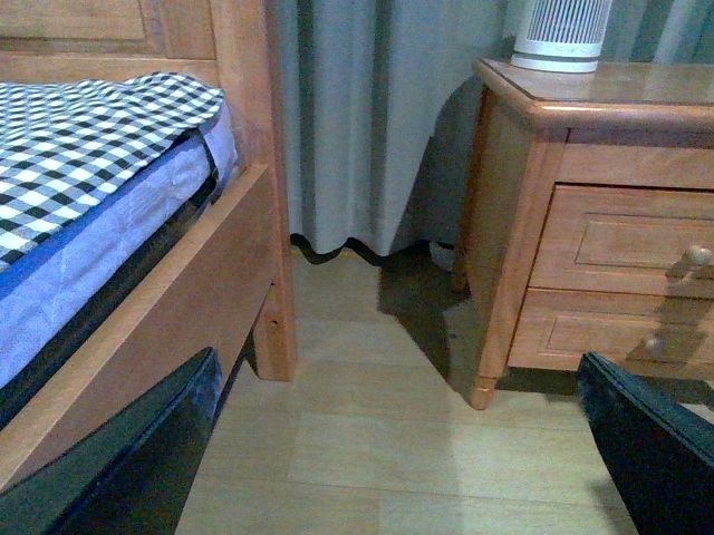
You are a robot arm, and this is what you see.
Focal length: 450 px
the checked sheet at [88, 146] lateral displacement from the jaws = left by 7.8 in
gripper approach offset of the checked sheet at [88, 146] = 9.4 in
